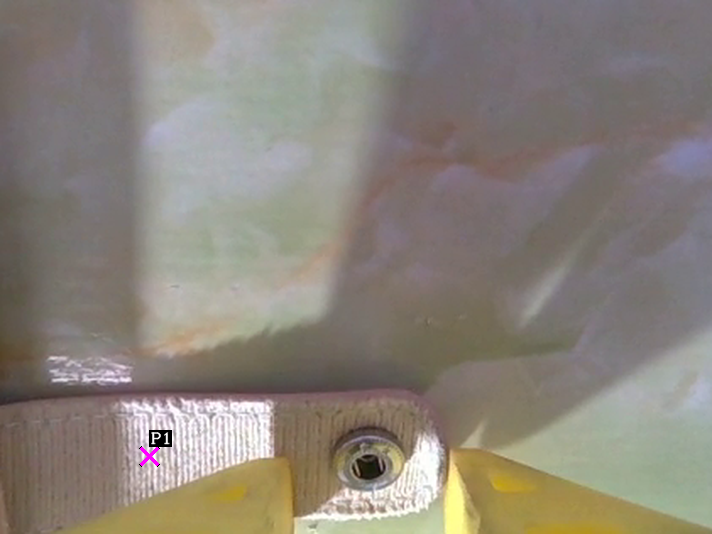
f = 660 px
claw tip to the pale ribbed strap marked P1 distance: 3.1 cm
